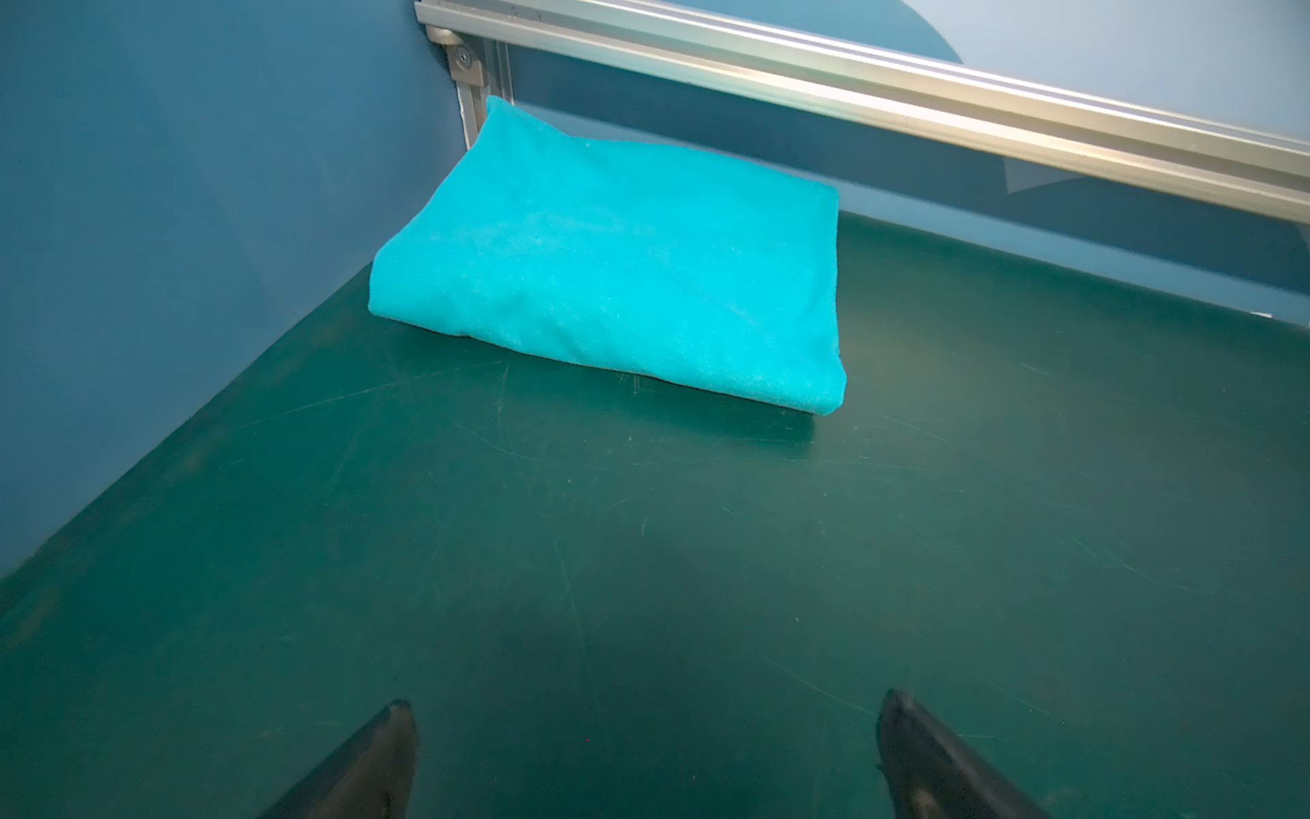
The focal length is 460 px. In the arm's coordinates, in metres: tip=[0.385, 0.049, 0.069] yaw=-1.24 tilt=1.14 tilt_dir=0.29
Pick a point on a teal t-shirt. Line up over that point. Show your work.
Teal t-shirt: at (616, 261)
Spot straight below the gripper: (628, 732)
Error right in the image ≈ -0.012 m
Error up in the image ≈ 0.177 m
Image right, in the arm's axes = (cos(yaw), sin(yaw)) = (cos(-1.24), sin(-1.24)) = (0.325, -0.946)
Image up, in the arm's axes = (-sin(yaw), cos(yaw)) = (0.946, 0.325)
Move = error right × image right + error up × image up = -0.012 × (0.325, -0.946) + 0.177 × (0.946, 0.325) = (0.164, 0.069) m
Target = tip + move = (0.385, 0.049) + (0.164, 0.069) = (0.549, 0.118) m
Distance to move = √(0.164² + 0.069²) = 0.178 m
Lined up before moving (within 0.02 m)? 0.178 ≥ 0.02, so no
